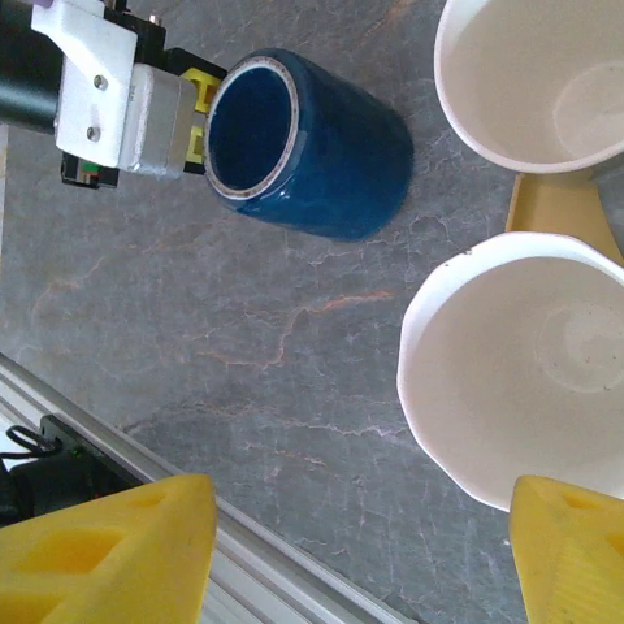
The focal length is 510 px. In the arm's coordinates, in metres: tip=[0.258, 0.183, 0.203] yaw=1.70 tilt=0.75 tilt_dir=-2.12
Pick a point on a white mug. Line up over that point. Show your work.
White mug: at (541, 364)
Where the gripper would land: (586, 379)
Offset right in the picture ≈ -0.020 m
Offset up in the picture ≈ 0.006 m
Picture right, in the arm's axes = (cos(yaw), sin(yaw)) = (cos(1.70), sin(1.70)) = (-0.129, 0.992)
Picture up, in the arm's axes = (-sin(yaw), cos(yaw)) = (-0.992, -0.129)
Move = offset right · picture right + offset up · picture up = -0.020 · (-0.129, 0.992) + 0.006 · (-0.992, -0.129) = (-0.003, -0.021) m
Goal = tip + move = (0.258, 0.183) + (-0.003, -0.021) = (0.255, 0.162) m
Distance to move = √((-0.003)² + (-0.021)²) = 0.021 m
Lined up before the move (within 0.02 m)? 0.021 ≥ 0.02, so no
